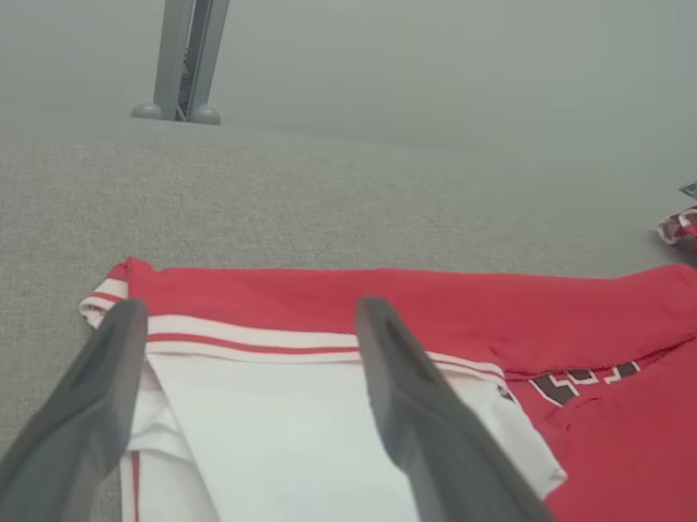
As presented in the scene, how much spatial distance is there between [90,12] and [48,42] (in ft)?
0.19

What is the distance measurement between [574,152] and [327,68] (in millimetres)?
481

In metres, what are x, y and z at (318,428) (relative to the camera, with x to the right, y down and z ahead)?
(-0.012, 0.061, 0.197)

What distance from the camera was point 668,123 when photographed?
3.168ft

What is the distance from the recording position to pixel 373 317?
3.88 inches

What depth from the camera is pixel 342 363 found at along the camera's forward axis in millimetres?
225

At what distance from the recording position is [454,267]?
13.38 inches

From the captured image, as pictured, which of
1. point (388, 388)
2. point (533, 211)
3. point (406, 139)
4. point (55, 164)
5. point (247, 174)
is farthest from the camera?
point (406, 139)

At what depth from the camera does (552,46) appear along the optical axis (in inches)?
30.68

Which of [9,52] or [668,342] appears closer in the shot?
[668,342]

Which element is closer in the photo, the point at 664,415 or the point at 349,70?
the point at 664,415

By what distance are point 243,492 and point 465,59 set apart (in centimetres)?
70.4

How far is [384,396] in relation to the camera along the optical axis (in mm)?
87

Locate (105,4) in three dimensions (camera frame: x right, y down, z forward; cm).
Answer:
(-26.0, -27.7, 52.4)

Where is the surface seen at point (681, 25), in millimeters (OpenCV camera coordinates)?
(475, -341, 821)

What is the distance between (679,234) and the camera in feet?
1.58

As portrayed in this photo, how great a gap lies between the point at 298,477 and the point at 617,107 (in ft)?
2.96

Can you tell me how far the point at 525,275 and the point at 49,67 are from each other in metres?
0.54

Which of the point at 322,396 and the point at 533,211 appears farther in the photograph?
the point at 533,211

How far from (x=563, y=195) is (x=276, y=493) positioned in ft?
1.36

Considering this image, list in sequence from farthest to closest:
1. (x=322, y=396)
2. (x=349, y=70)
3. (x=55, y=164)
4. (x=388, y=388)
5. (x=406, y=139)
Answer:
(x=406, y=139) → (x=349, y=70) → (x=55, y=164) → (x=322, y=396) → (x=388, y=388)

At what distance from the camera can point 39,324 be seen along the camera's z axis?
0.21m

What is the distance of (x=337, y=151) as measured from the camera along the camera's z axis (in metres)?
0.42
